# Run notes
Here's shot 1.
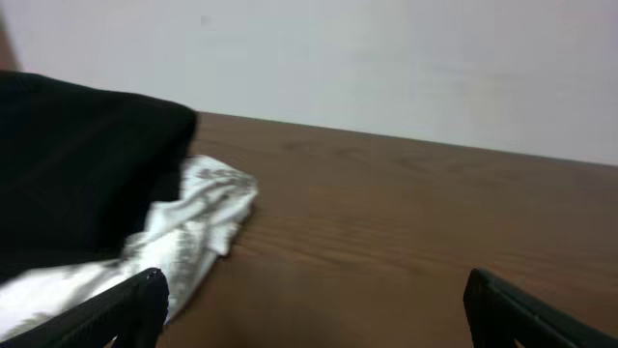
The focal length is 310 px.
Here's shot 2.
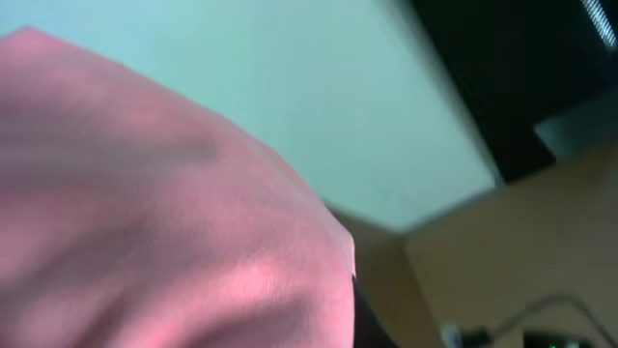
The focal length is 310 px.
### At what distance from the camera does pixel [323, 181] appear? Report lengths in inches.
28 in

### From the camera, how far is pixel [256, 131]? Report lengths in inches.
20 in

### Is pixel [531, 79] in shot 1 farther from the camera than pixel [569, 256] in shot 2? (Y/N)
N

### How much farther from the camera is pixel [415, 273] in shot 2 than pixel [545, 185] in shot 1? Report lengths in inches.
21 in

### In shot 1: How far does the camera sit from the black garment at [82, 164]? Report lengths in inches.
8 in

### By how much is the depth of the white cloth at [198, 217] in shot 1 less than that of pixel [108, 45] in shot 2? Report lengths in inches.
3 in

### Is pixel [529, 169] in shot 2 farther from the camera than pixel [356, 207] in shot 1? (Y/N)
Y

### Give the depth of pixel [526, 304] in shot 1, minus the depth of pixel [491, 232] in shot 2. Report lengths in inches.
-36 in

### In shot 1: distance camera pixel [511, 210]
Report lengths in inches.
18 in

